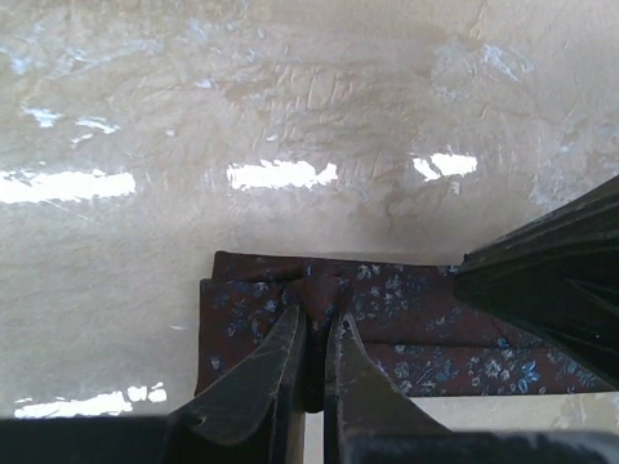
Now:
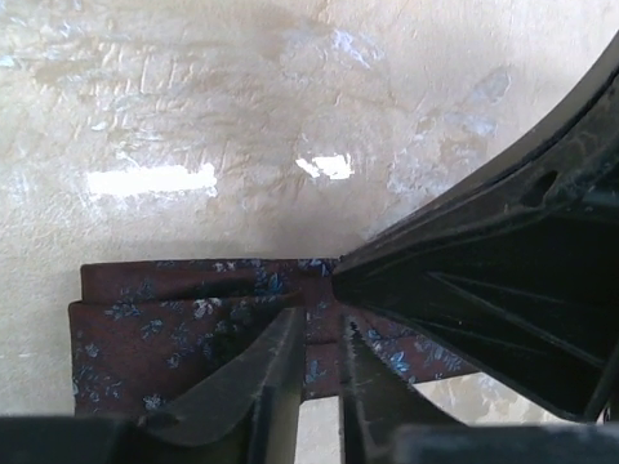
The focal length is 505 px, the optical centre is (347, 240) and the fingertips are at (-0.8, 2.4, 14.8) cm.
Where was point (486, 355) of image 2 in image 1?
out of view
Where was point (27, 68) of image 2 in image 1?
[220, 89]
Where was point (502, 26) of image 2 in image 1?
out of view
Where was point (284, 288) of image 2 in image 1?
[421, 291]
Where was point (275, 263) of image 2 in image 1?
[416, 268]
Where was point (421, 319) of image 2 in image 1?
[551, 328]
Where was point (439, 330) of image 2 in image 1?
[571, 343]
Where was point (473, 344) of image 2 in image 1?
[612, 362]
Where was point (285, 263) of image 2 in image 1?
[426, 269]
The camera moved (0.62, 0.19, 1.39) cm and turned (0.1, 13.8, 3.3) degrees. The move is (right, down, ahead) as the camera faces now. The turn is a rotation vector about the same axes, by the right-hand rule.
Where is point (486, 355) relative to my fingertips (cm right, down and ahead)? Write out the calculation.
In image 1: out of view, so can't triangulate
Estimated depth ≈ 13.8 cm
Right of the camera = (x - centre x) * depth / focal length = (486 - 347) * 13.8 / 505 = 3.8 cm
Down from the camera = (y - centre y) * depth / focal length = (355 - 240) * 13.8 / 505 = 3.1 cm
From the fingertips = (right, down, depth) - fingertips = (3.8, 3.1, 13.8) - (-0.8, 2.4, 14.8) = (4.6, 0.7, -1.0) cm
Between the fingers? maybe
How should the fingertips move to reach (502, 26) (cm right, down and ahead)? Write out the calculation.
In image 1: out of view, so can't triangulate
Estimated depth ≈ 24.6 cm
Right of the camera = (x - centre x) * depth / focal length = (502 - 347) * 24.6 / 505 = 7.6 cm
Down from the camera = (y - centre y) * depth / focal length = (26 - 240) * 24.6 / 505 = -10.4 cm
From the fingertips = (right, down, depth) - fingertips = (7.6, -10.4, 24.6) - (-0.8, 2.4, 14.8) = (8.4, -12.8, 9.8) cm
Between the fingers? no
